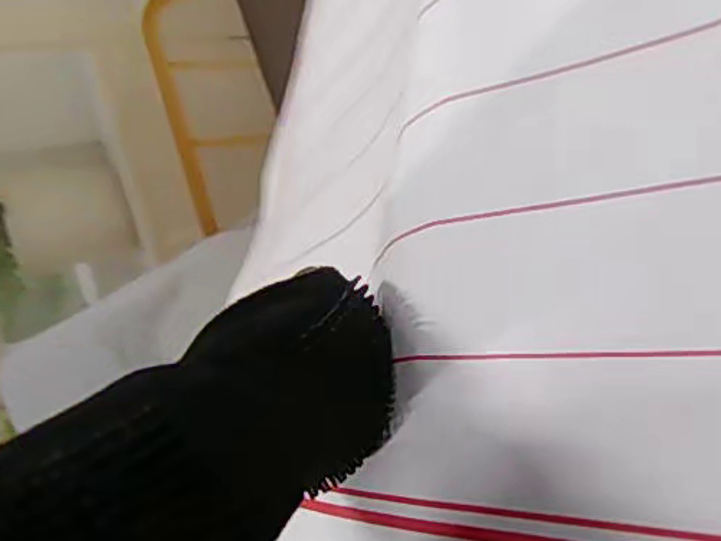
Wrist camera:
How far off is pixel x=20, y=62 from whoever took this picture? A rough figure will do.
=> Roughly 48 cm.
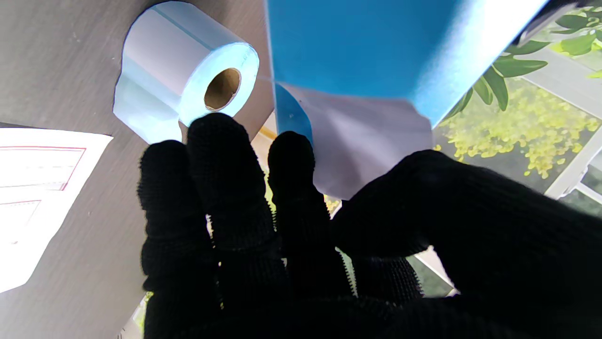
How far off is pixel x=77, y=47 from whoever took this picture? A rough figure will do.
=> Roughly 17 cm.
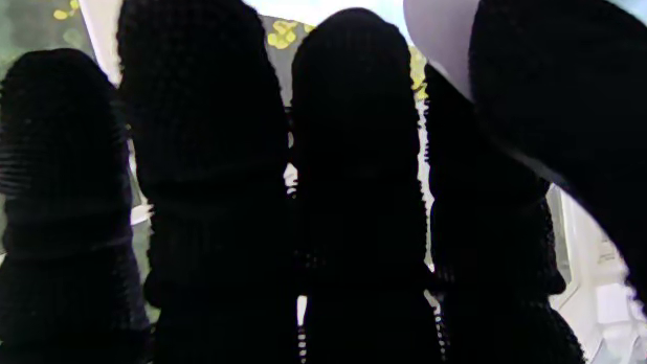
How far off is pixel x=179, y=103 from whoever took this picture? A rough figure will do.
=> Roughly 8 cm.
